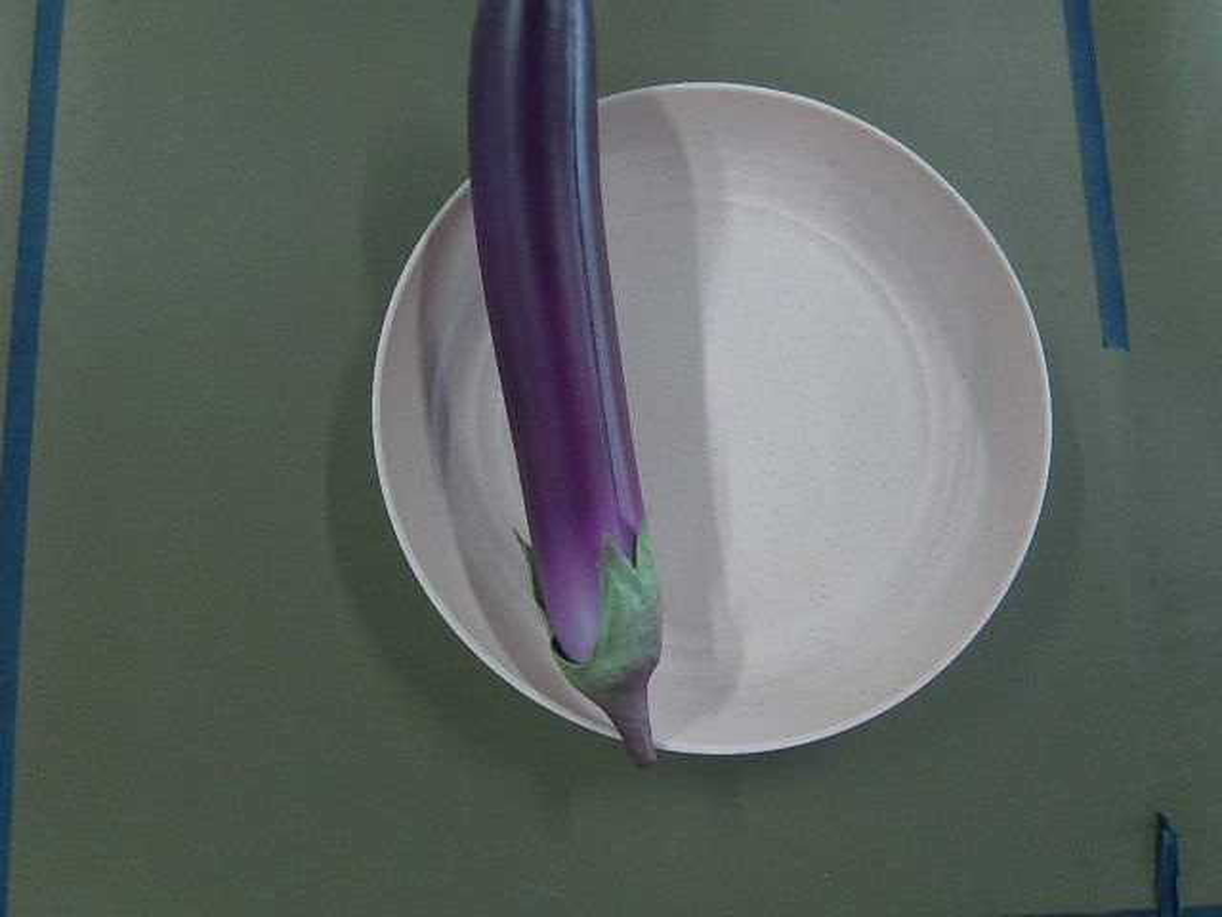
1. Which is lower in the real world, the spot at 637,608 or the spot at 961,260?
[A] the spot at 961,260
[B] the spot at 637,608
A
